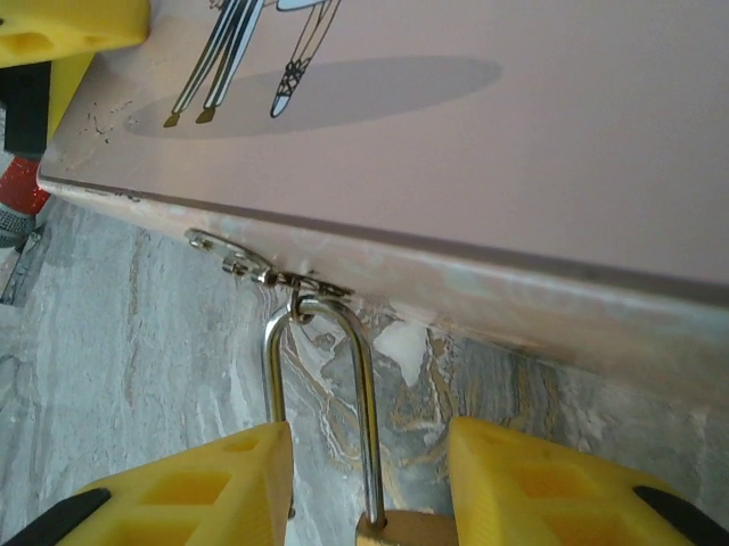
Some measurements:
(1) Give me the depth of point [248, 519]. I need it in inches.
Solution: 2.5 inches
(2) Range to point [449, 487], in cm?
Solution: 11.8 centimetres
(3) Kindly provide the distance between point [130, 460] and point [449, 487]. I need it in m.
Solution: 0.167 metres
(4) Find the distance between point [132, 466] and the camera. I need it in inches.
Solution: 8.1 inches
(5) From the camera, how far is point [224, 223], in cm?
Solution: 6.9 centimetres
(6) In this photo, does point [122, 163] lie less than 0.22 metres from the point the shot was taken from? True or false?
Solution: true
